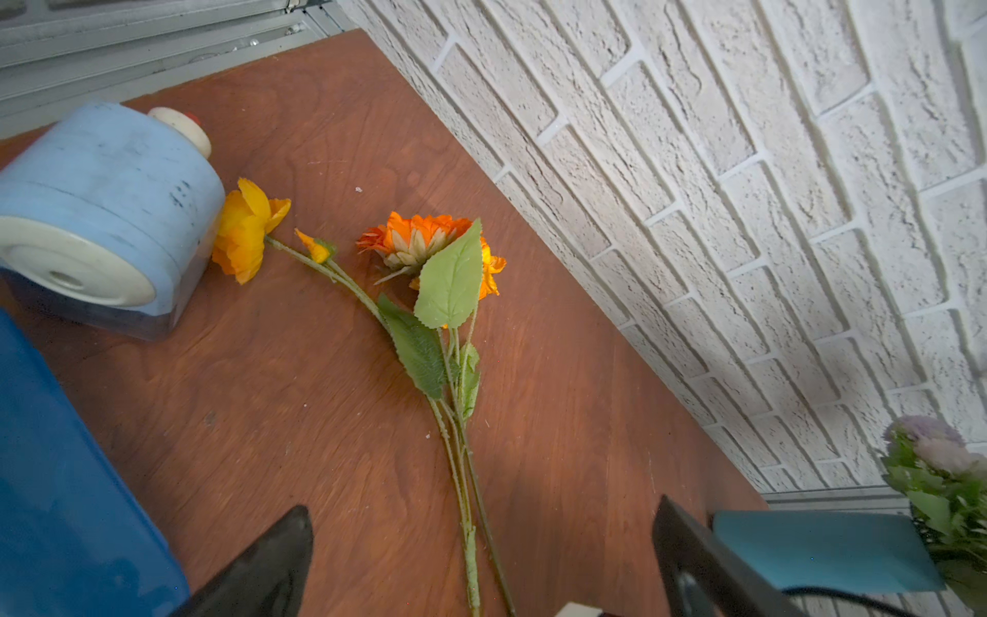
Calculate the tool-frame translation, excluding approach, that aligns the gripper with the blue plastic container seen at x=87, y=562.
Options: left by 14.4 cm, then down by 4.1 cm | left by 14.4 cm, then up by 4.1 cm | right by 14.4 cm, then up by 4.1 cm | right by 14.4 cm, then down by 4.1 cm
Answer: left by 14.4 cm, then down by 4.1 cm
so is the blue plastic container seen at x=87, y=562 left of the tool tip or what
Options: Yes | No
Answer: Yes
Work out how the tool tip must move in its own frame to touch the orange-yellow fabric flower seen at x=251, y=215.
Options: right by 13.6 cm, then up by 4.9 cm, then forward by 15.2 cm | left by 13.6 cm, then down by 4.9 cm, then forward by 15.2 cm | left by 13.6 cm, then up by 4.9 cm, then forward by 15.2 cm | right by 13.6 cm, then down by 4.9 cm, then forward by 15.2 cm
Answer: left by 13.6 cm, then up by 4.9 cm, then forward by 15.2 cm
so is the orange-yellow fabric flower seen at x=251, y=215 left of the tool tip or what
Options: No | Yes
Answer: Yes
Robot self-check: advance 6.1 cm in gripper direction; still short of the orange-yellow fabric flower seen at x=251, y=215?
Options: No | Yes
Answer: Yes
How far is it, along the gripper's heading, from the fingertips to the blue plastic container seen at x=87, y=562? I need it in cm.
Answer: 1.6 cm.
